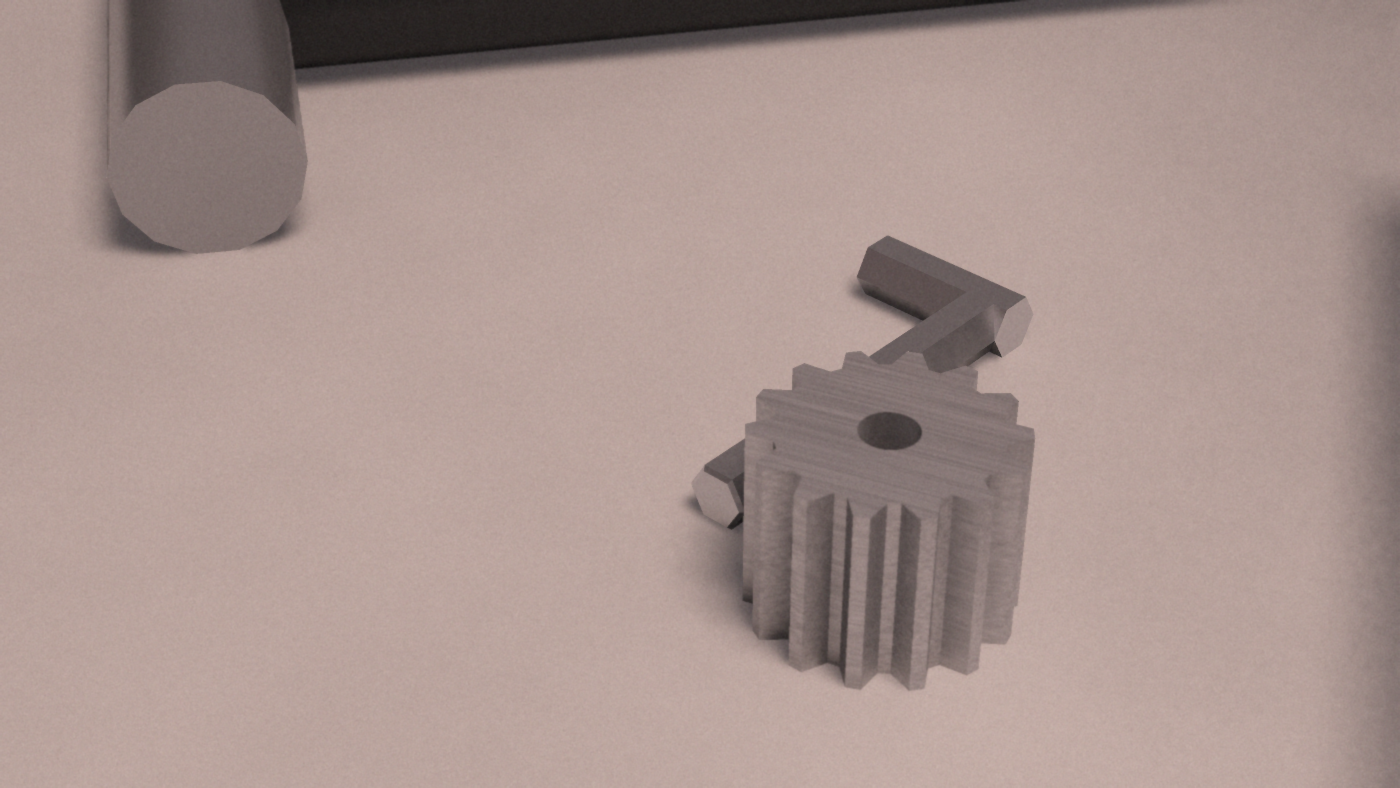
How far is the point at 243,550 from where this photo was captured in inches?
10.31

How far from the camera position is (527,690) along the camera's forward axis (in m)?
0.24

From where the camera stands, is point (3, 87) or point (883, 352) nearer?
point (883, 352)

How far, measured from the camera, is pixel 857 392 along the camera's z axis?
0.811 ft

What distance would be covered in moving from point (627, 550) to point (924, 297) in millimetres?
60

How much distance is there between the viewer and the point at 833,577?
0.783ft

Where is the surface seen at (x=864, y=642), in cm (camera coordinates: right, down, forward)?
(1.7, 2.6, 23.9)

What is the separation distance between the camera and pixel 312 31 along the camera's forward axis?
1.136 ft

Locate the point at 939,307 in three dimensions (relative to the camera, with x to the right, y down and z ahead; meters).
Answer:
(0.031, -0.011, 0.296)

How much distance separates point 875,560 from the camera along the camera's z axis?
0.766 ft

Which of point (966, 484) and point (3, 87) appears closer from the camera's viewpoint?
point (966, 484)

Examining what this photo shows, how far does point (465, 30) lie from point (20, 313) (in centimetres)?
8.7

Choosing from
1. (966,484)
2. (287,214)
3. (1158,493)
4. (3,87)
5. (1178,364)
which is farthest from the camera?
(3,87)

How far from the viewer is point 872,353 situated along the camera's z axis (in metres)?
0.29

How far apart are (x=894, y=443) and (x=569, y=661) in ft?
0.14

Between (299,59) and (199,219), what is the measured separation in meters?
0.05

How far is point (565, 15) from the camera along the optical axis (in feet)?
1.16

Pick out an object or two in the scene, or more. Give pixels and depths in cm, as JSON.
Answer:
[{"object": "gear", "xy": [885, 518], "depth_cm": 23.2}]
